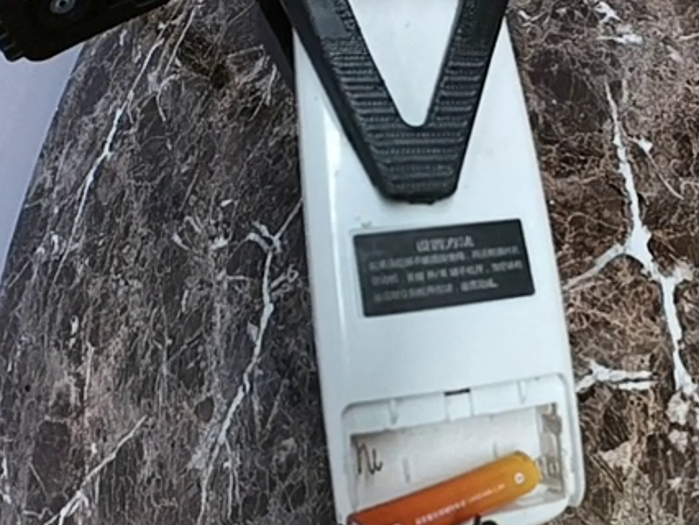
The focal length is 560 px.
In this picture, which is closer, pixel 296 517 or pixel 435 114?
pixel 435 114

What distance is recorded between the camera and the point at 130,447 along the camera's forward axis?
362 millimetres

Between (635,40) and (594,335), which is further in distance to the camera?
(635,40)

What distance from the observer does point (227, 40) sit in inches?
18.65

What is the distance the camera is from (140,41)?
0.556 meters

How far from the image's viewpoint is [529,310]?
11.2 cm

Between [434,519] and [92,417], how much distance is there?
0.365 meters

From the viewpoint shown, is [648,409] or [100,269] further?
[100,269]

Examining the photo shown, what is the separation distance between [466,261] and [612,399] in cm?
16.9

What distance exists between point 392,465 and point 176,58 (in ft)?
1.616

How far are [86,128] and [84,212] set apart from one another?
0.375ft

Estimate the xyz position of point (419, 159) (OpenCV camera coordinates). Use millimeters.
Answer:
(14, -21, 111)

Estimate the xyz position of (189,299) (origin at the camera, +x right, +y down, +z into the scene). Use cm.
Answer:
(-11.1, 2.6, 38.0)

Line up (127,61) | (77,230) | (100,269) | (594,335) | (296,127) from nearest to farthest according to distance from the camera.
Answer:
1. (594,335)
2. (296,127)
3. (100,269)
4. (77,230)
5. (127,61)

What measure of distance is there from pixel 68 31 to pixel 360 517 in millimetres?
140

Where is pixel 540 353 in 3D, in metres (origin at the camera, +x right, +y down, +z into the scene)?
(0.039, 0.019, 0.111)

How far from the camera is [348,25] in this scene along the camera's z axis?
4.33 inches

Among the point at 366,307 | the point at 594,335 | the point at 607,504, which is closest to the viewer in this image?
the point at 366,307

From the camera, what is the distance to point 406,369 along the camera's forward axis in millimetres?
108

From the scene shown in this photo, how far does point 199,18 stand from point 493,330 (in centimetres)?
51.0

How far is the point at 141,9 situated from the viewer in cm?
13.9

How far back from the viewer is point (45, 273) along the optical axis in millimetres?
486

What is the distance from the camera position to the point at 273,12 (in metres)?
0.145
